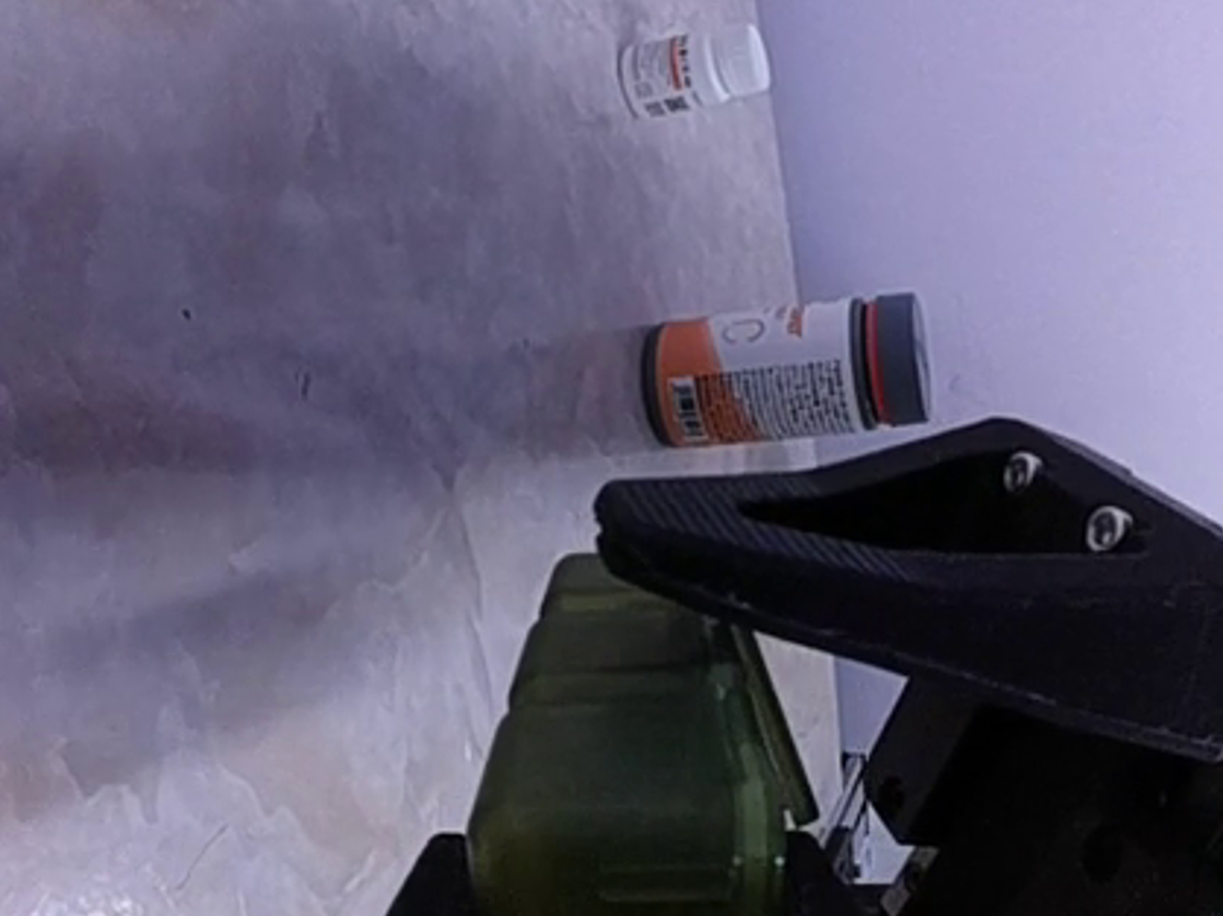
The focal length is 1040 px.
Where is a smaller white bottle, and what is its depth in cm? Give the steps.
Position in the image: (677, 71)
Edges: (621, 85), (764, 55)
Size in the image = √((764 − 621)² + (85 − 55)²) = 146 px
Physical size ≈ 6.2 cm
Distance from the camera = focal length × physical size ÷ size in the image = 1040 × 6.2 ÷ 146 = 44.2 cm
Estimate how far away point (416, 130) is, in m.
0.271
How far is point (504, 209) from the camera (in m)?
0.315
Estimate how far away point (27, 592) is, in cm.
14.2
